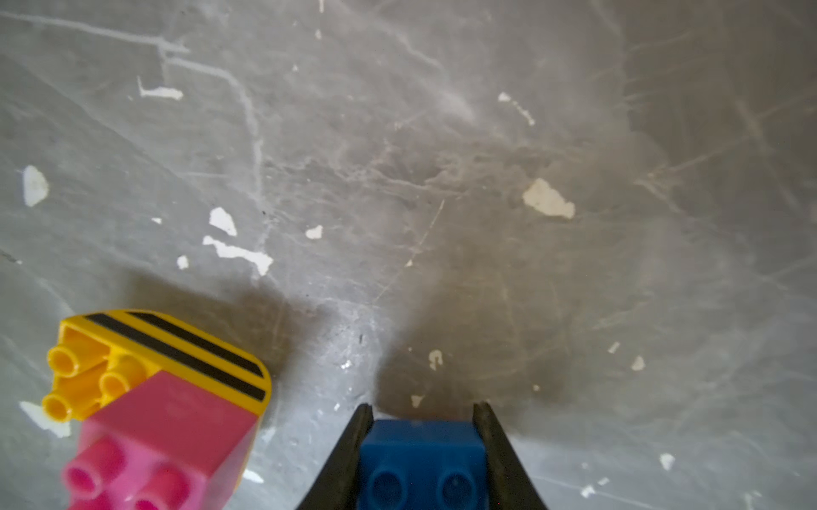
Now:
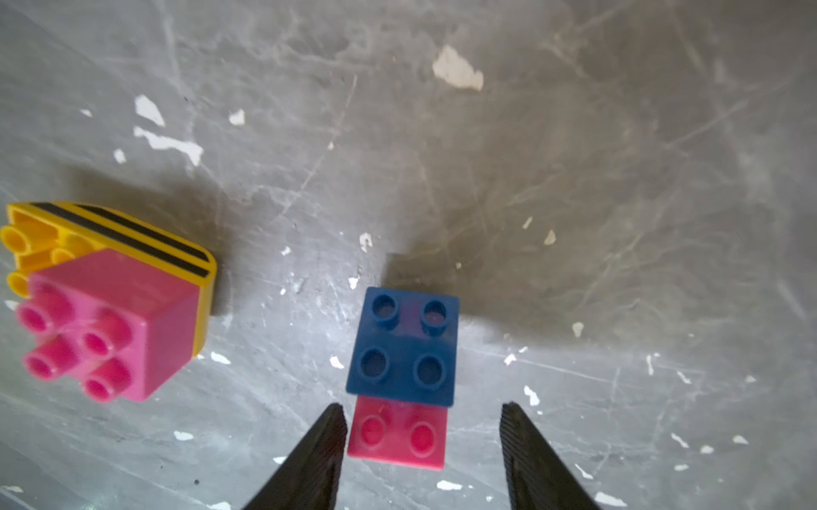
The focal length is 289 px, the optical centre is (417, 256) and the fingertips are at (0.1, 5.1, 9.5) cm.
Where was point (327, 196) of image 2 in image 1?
[398, 312]
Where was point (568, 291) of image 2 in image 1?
[656, 419]
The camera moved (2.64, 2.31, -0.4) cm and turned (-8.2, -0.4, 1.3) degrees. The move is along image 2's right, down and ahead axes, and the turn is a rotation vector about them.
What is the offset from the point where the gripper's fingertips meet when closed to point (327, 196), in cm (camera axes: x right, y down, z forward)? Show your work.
Match in image 1: (398, 312)
Lens distortion: small
Corrected for the turn = (398, 312) rotated by (8.2, 0.4, -1.3) degrees = (401, 270)
Parallax in x = 401 - 327 = 74 px
Pixels from centre = 401 - 417 = -16 px
Depth = (focal length * move right - pixels from centre * move ahead) / parallax = (289 * 2.64 - (-16) * (-0.4)) / 74 = (762.96 - 6.4) / 74 = 756.56 / 74 = 10.2 cm
Right of the camera = (x - centre x) * depth / focal length = (327 - 417) * 10.2 / 289 = -3.2 cm
Down from the camera = (y - centre y) * depth / focal length = (196 - 256) * 10.2 / 289 = -2.1 cm
From the fingertips = (right, down, depth) - fingertips = (-3.2, -2.1, 10.2) - (0.1, 5.1, 9.5) = (-3.3, -7.2, 0.7) cm
Between the fingers? no
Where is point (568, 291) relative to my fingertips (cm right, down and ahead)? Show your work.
Match in image 1: (656, 419)
Lens distortion: small
Corrected for the turn = (656, 419) rotated by (8.2, 0.4, -1.3) degrees = (647, 364)
Parallax in x = 647 - 568 = 79 px
Pixels from centre = 647 - 417 = 230 px
Depth = (focal length * move right - pixels from centre * move ahead) / parallax = (289 * 2.64 - 230 * (-0.4)) / 79 = (762.96 - (-92)) / 79 = 854.96 / 79 = 10.8 cm
Right of the camera = (x - centre x) * depth / focal length = (568 - 417) * 10.8 / 289 = 5.6 cm
Down from the camera = (y - centre y) * depth / focal length = (291 - 256) * 10.8 / 289 = 1.3 cm
From the fingertips = (right, down, depth) - fingertips = (5.6, 1.3, 10.8) - (0.1, 5.1, 9.5) = (5.5, -3.8, 1.3) cm
Between the fingers? no
